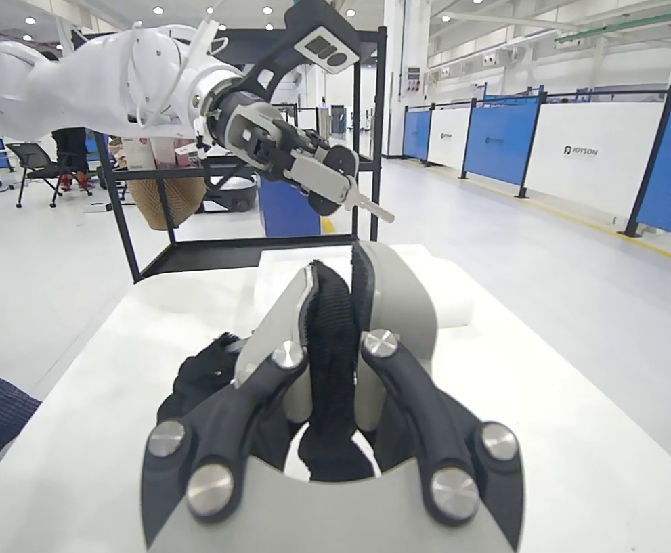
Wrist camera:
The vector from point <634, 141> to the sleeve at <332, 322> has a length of 3.691m.
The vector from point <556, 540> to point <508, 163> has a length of 4.457m.
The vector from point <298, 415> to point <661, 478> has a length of 0.356m.
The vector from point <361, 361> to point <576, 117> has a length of 4.102m.
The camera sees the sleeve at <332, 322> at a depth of 0.110m.
